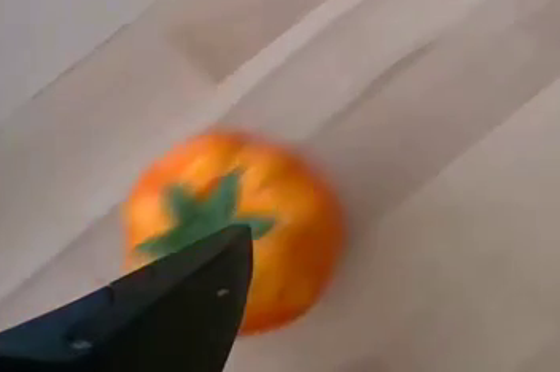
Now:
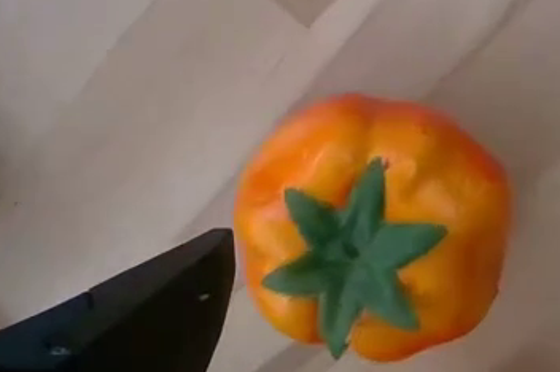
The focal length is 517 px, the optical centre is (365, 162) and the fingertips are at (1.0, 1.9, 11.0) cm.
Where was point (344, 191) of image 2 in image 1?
[207, 189]
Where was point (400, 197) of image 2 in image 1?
[249, 195]
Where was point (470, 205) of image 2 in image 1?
[298, 207]
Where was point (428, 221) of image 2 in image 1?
[265, 213]
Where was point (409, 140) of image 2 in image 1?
[263, 159]
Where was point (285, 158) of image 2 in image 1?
[170, 165]
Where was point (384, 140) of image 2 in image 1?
[245, 157]
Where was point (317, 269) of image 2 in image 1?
[177, 243]
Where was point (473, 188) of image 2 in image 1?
[302, 194]
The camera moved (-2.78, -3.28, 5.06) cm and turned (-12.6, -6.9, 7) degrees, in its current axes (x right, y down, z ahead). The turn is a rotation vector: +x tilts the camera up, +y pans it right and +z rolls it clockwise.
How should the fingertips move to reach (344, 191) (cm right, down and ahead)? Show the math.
Same point in image 1: (207, 189)
Lens distortion: small
Without the rotation = (207, 189) rotated by (12.6, 6.9, -7) degrees = (269, 91)
Shift in y = 91 − 191 = -100 px
Pixels from centre = 91 − 162 = -71 px
Depth = (focal length × move down − pixels from centre × move ahead) ÷ shift = (517 × (-3.28) − (-71) × 5.06) ÷ (-100) = (-1695.76 − (-359.26)) ÷ (-100) = -1336.5 ÷ (-100) = 13.4 cm
Right of the camera = (x − centre x) × depth ÷ focal length = (344 − 365) × 13.4 ÷ 517 = -0.5 cm
Down from the camera = (y − centre y) × depth ÷ focal length = (191 − 162) × 13.4 ÷ 517 = 0.8 cm
Offset = (right, down, depth) − fingertips = (-0.5, 0.8, 13.4) − (1.0, 1.9, 11.0) = (-1.5, -1.1, 2.4) cm
If I closed now, would that point be between the fingertips? no
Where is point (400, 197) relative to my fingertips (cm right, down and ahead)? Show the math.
Same point in image 1: (249, 195)
Lens distortion: small
Without the rotation = (249, 195) rotated by (12.6, 6.9, -7) degrees = (310, 91)
Shift in y = 91 − 197 = -106 px
Pixels from centre = 91 − 162 = -71 px
Depth = (focal length × move down − pixels from centre × move ahead) ÷ shift = (517 × (-3.28) − (-71) × 5.06) ÷ (-106) = (-1695.76 − (-359.26)) ÷ (-106) = -1336.5 ÷ (-106) = 12.6 cm
Right of the camera = (x − centre x) × depth ÷ focal length = (400 − 365) × 12.6 ÷ 517 = 0.9 cm
Down from the camera = (y − centre y) × depth ÷ focal length = (197 − 162) × 12.6 ÷ 517 = 0.9 cm
Offset = (right, down, depth) − fingertips = (0.9, 0.9, 12.6) − (1.0, 1.9, 11.0) = (-0.1, -1.0, 1.6) cm
If I closed now, would that point be between the fingertips? no
